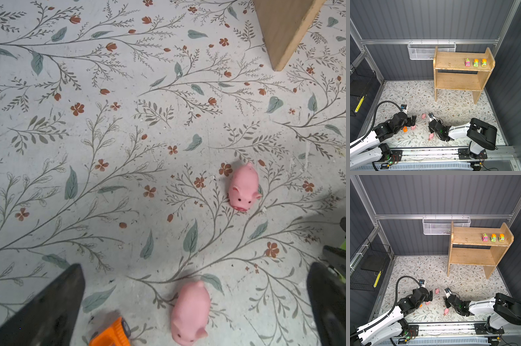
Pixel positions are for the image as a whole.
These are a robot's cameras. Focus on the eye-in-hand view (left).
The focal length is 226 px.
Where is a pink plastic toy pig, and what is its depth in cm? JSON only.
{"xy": [190, 313], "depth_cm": 19.2}
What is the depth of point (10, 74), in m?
0.290
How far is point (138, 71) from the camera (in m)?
0.316
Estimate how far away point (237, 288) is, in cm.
22.6
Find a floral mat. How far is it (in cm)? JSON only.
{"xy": [48, 103], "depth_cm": 28.1}
